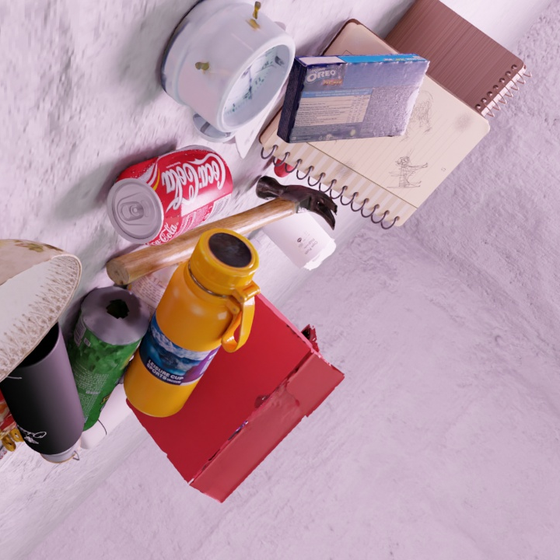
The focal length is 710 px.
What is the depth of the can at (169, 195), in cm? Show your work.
Opposite edges: (111, 224), (228, 165)
True size across the line of sight ≈ 10.5 cm
Apparent size = sqrt((228 - 111)^2 + (224 - 165)^2) = 131 px
Distance = focal length * true size / apparent size = 710 * 10.5 / 131 = 56.9 cm
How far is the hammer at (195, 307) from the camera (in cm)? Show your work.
Opposite edges: (244, 236), (170, 384)
True size across the line of sight ≈ 26.8 cm
Apparent size = sqrt((244 - 170)^2 + (384 - 236)^2) = 165 px
Distance = focal length * true size / apparent size = 710 * 26.8 / 165 = 115.3 cm
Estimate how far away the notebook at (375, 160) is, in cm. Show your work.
Opposite edges: (324, 50), (464, 158)
True size across the line of sight ≈ 19.5 cm
Apparent size = sqrt((464 - 324)^2 + (158 - 50)^2) = 177 px
Distance = focal length * true size / apparent size = 710 * 19.5 / 177 = 78.2 cm
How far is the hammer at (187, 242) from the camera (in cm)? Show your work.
Opposite edges: (105, 268), (337, 205)
True size across the line of sight ≈ 26.5 cm
Apparent size = sqrt((337 - 105)^2 + (268 - 205)^2) = 240 px
Distance = focal length * true size / apparent size = 710 * 26.5 / 240 = 78.4 cm
